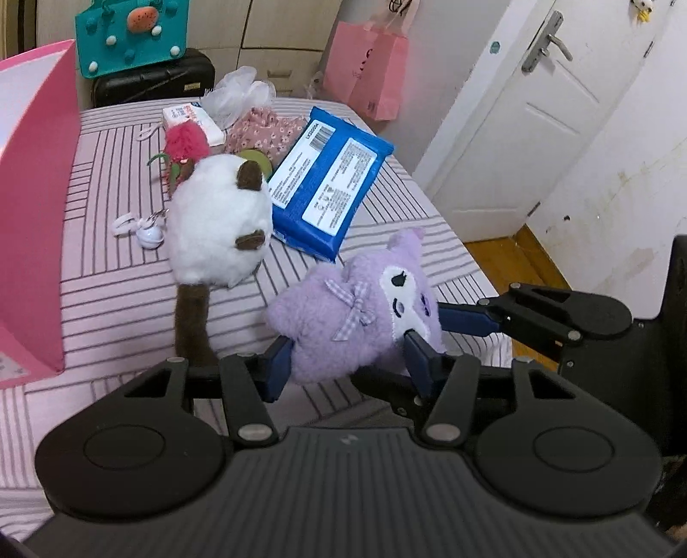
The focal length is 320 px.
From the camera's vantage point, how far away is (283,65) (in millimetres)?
1029

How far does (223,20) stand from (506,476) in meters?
1.164

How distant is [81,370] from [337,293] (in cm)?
16.2

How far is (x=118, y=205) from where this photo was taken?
21.1 cm

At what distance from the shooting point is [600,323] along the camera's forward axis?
130 mm

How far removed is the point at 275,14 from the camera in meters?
0.826

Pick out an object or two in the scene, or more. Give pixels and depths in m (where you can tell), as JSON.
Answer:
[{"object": "striped bed cover", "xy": [112, 266], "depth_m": 0.181}, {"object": "red fluffy toy", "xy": [187, 144], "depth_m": 0.209}, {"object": "white door", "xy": [537, 120], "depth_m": 0.869}, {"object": "open pink box", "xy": [30, 215]}, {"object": "purple plush toy", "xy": [344, 318], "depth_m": 0.151}, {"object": "blue wipes pack", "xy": [326, 180], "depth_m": 0.260}]

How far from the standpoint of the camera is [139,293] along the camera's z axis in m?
0.179

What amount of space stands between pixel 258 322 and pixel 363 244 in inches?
4.62

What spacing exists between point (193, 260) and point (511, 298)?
0.633 feet

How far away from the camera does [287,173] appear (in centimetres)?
24.9

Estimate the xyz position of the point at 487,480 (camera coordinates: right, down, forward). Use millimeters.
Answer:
(25, 39, 44)

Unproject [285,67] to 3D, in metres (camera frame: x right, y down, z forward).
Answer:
(-0.233, -0.753, 1.043)

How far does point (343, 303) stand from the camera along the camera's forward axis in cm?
15.5

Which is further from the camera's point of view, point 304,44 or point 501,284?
point 501,284

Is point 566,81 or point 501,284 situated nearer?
point 566,81

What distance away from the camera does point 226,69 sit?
916 mm

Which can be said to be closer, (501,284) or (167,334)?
(167,334)
